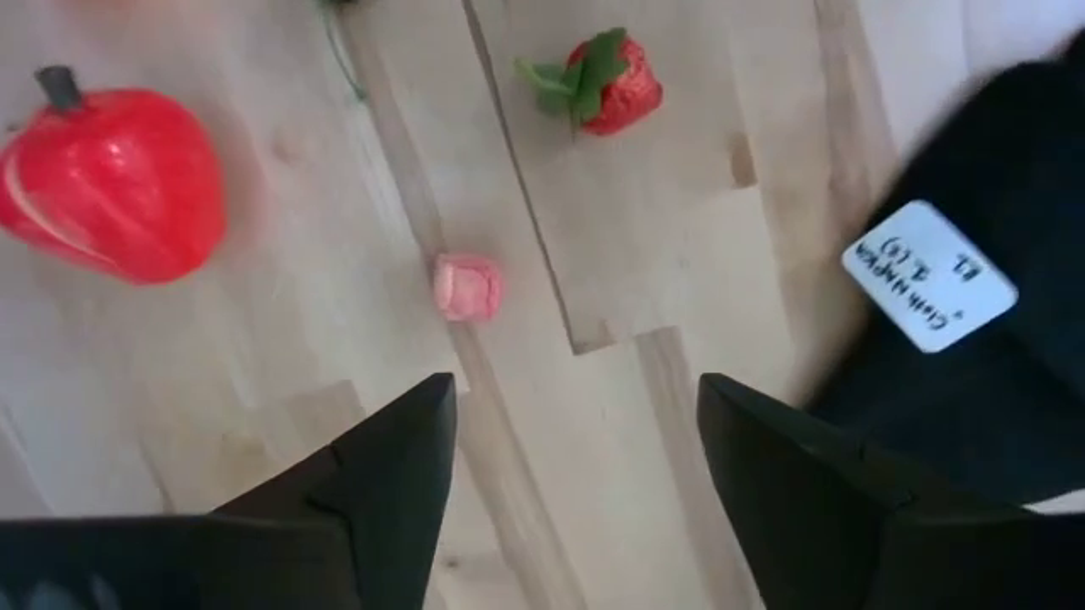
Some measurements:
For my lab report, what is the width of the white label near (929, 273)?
Approx. 5.1 cm
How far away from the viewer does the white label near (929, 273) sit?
Approx. 20.1 cm
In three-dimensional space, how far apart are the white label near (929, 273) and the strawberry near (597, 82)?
Approx. 14.2 cm
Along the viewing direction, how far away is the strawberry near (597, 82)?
Approx. 17.0 cm
